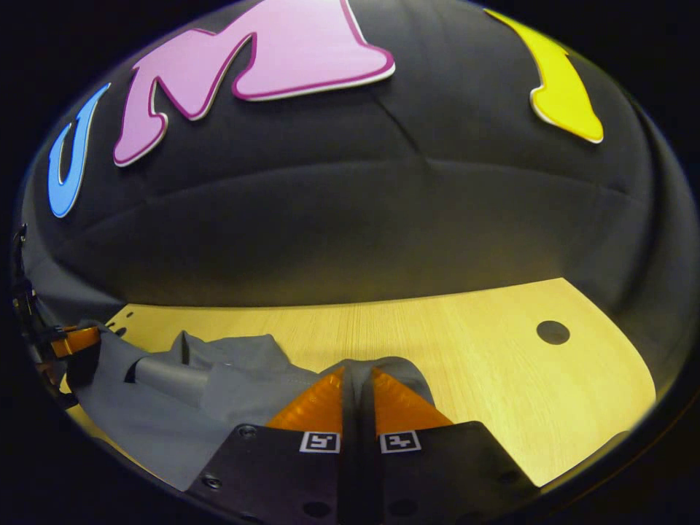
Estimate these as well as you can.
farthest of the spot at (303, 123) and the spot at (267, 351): The spot at (267, 351)
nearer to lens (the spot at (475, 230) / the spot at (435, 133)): The spot at (435, 133)
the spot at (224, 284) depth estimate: 0.32 m
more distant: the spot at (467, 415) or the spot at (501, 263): The spot at (501, 263)
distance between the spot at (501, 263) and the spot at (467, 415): 0.23 m
